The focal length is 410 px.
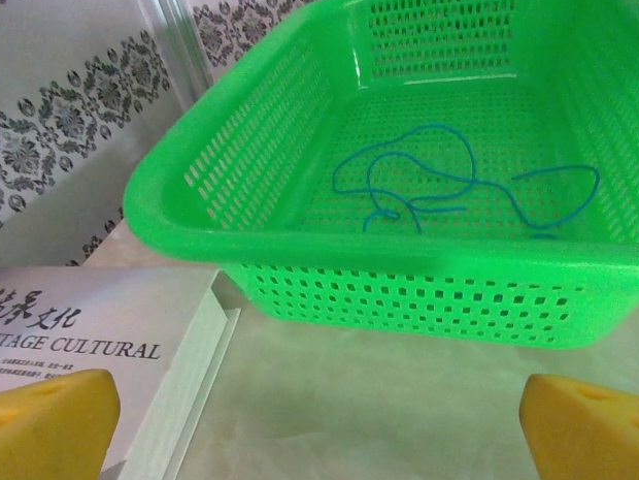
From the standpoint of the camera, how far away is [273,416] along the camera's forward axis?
0.640ft

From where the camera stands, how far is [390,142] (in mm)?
351

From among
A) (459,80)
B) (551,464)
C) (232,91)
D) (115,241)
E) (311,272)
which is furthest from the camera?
(459,80)

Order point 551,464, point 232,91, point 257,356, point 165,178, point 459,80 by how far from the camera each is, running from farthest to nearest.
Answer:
point 459,80, point 232,91, point 257,356, point 165,178, point 551,464

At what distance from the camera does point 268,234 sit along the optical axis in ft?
0.48

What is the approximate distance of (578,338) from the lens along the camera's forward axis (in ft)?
0.57

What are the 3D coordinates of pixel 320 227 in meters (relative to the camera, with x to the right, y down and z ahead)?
(0.000, -0.009, 0.287)

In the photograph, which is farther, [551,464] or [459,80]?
[459,80]

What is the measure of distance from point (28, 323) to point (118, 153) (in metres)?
0.26

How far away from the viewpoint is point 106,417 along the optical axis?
9.0cm

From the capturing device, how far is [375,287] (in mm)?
168

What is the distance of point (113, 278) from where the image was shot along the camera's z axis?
9.20 inches

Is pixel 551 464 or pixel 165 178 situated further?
pixel 165 178

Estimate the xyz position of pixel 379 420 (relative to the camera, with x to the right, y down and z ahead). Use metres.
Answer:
(0.028, 0.083, 0.184)

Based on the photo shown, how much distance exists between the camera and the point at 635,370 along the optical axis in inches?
7.06

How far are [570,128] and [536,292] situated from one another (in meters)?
0.21

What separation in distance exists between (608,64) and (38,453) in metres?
0.33

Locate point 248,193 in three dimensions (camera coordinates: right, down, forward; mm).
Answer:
(-47, -31, 271)

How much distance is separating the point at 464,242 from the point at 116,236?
305 millimetres

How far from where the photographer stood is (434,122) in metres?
0.36

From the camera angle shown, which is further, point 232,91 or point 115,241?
point 115,241

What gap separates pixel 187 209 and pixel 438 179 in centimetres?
18.5

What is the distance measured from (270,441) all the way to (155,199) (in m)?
0.12
